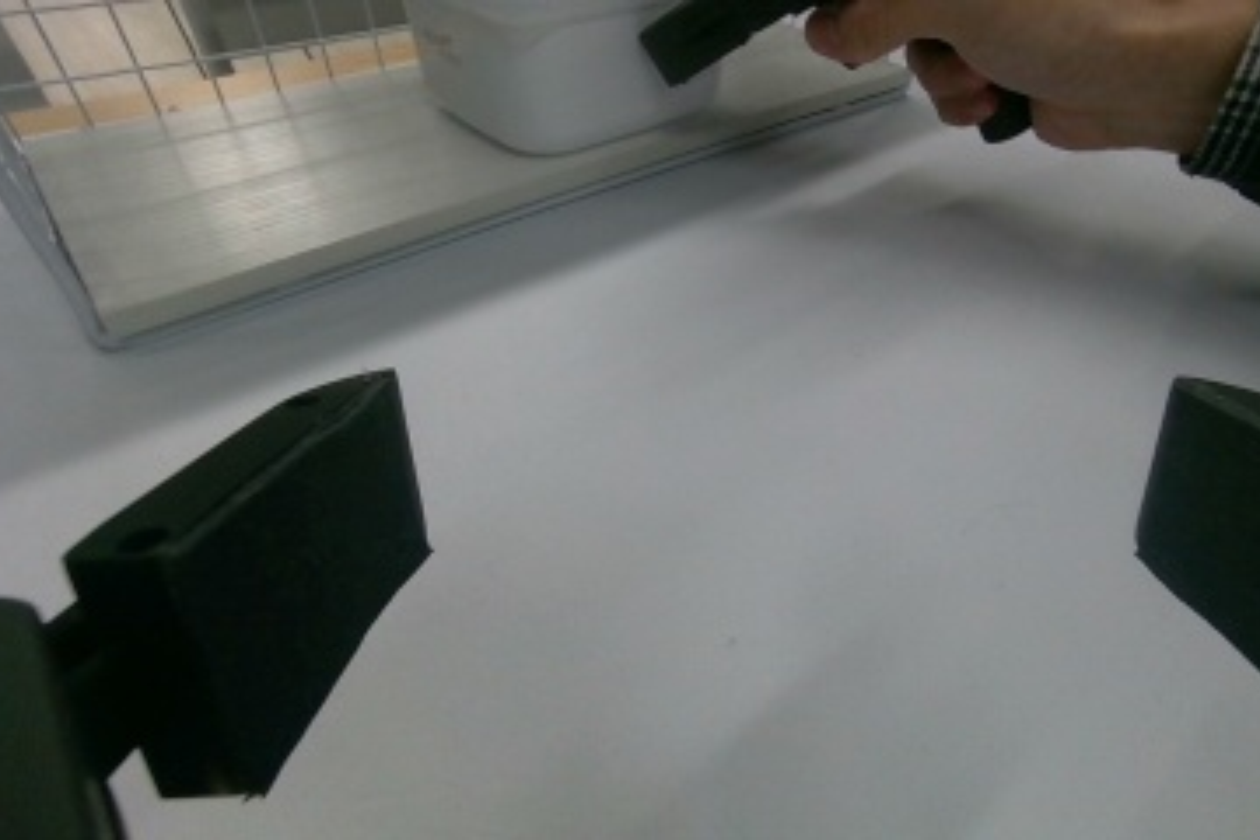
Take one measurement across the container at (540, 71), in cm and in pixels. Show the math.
True size: about 13.0 cm
Edge pixels: (425, 77), (715, 77)
Size in the image = 715 - 425 = 290 px
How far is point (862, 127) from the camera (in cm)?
39.8
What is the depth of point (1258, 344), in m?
0.27
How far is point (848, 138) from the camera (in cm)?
38.8
